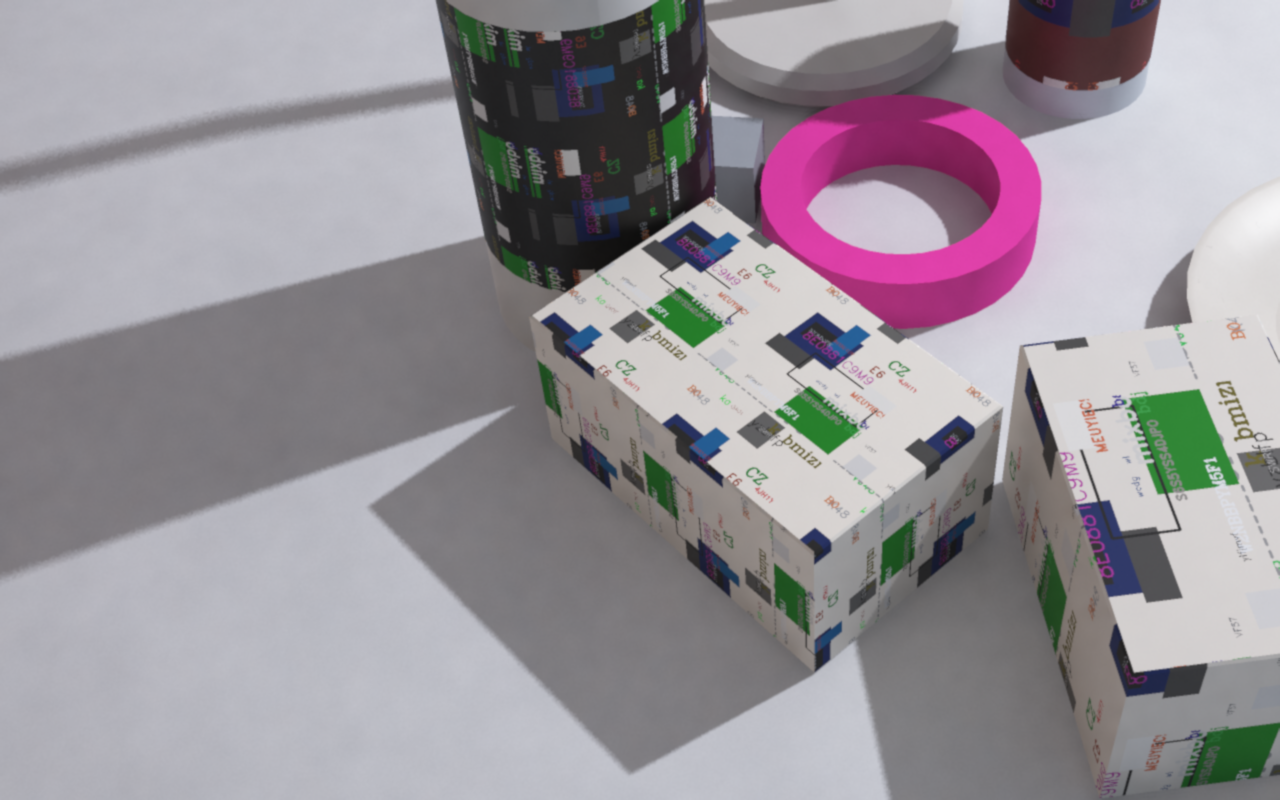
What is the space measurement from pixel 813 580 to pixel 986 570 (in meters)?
0.087

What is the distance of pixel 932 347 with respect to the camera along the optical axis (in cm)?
63.1

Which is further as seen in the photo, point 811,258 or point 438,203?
point 438,203

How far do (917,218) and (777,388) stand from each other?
168mm

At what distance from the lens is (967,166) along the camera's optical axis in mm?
679

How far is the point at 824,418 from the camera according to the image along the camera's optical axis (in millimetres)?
528

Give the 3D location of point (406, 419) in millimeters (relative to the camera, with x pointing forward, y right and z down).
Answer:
(629, -86, 7)

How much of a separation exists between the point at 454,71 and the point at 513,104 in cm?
2.9

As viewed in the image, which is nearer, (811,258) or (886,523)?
(886,523)

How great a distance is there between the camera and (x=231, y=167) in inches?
28.75

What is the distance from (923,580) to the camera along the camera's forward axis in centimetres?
56.2

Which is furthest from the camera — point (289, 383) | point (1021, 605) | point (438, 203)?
point (438, 203)

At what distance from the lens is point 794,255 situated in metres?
0.638

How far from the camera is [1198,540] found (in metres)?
0.482

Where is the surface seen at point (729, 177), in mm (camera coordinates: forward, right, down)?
(665, 35, -87)

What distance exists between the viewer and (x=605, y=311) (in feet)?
1.856

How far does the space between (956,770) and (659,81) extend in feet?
0.772
